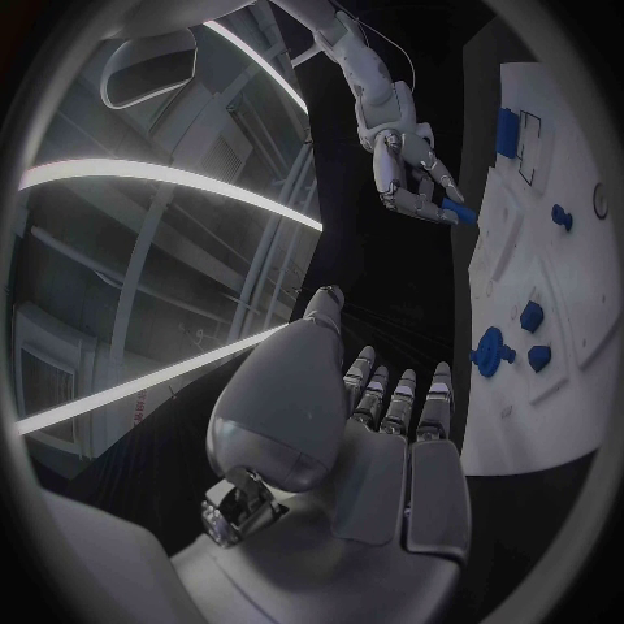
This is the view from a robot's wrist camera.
| distance from camera to the point at column 172, row 346 | 2.09 m |
| the point at column 466, row 250 z distance from camera | 0.35 m |
| the point at column 265, row 133 z distance from camera | 2.20 m |
| point-to-point distance the point at column 466, row 250–the point at column 203, row 329 | 3.05 m |
| range to the point at column 220, row 273 | 2.46 m |
| range to the point at column 269, row 121 | 2.17 m |
